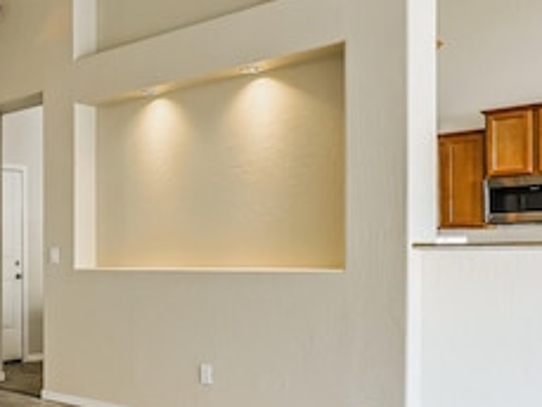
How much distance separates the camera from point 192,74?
4923mm

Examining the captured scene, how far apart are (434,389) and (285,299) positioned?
0.99m

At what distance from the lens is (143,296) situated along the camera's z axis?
5078mm

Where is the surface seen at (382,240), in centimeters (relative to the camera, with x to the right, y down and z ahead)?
(58, 21, 391)

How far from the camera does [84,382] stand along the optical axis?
5.40m

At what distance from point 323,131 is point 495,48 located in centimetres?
334

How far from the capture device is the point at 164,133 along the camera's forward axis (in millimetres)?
5359

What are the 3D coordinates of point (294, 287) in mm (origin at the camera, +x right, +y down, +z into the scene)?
(131, 501, 4242)

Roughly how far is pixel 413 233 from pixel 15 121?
5587 mm

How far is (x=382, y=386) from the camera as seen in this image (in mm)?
3821

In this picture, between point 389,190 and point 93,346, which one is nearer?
point 389,190

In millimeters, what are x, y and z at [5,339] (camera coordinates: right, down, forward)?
(-2929, 1510, 7811)

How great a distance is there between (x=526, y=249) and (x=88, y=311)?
3.19m

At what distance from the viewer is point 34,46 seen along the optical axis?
6130 mm

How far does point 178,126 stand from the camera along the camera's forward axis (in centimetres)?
528

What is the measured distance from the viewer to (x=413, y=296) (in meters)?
3.83

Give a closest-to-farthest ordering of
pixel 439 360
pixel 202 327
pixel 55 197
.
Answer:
1. pixel 439 360
2. pixel 202 327
3. pixel 55 197

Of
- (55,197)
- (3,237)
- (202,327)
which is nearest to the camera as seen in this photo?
(202,327)

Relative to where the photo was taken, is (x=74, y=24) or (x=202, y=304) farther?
(x=74, y=24)

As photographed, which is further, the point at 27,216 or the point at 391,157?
the point at 27,216

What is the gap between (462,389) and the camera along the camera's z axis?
384cm

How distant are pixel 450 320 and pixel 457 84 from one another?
13.1ft

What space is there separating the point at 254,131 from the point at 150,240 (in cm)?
120
